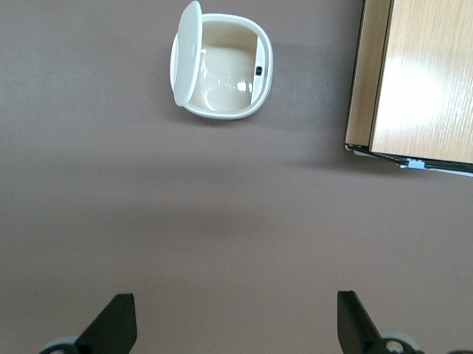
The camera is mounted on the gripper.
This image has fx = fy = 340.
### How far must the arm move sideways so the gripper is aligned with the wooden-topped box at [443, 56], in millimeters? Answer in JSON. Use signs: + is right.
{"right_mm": 225}

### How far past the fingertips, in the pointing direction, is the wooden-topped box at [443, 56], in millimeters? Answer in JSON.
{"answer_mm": 273}

